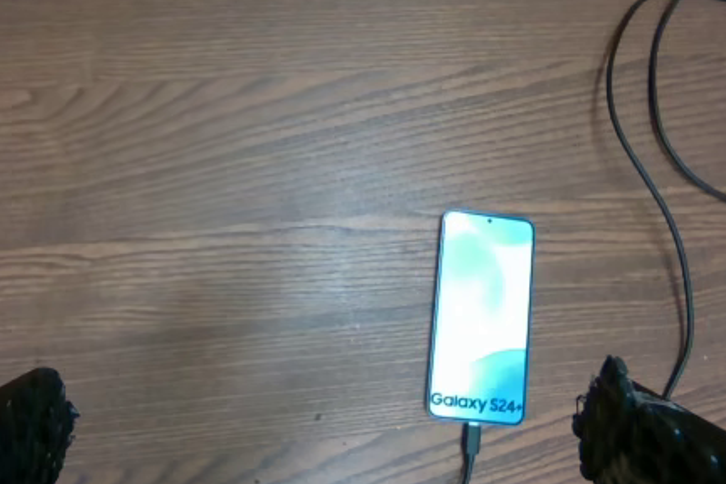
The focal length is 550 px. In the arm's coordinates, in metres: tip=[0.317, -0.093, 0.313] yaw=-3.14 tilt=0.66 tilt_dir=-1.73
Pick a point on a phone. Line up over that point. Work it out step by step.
Phone: pixel (478, 372)
Where the gripper would land: (279, 334)
Offset right in the picture: about 0.150 m
Offset up in the picture: about -0.027 m
Picture right, in the arm's axes = (cos(yaw), sin(yaw)) = (cos(-3.14), sin(-3.14)) = (-1.000, -0.002)
Picture up, in the arm's axes = (-sin(yaw), cos(yaw)) = (0.002, -1.000)
Move = offset right * picture right + offset up * picture up = 0.150 * (-1.000, -0.002) + (-0.027) * (0.002, -1.000) = (-0.150, 0.027) m
Target = tip + move = (0.317, -0.093) + (-0.150, 0.027) = (0.167, -0.066) m
Distance to move = sqrt((-0.150)^2 + 0.027^2) = 0.152 m
Lined up already (within 0.02 m)? 0.152 >= 0.02, so no
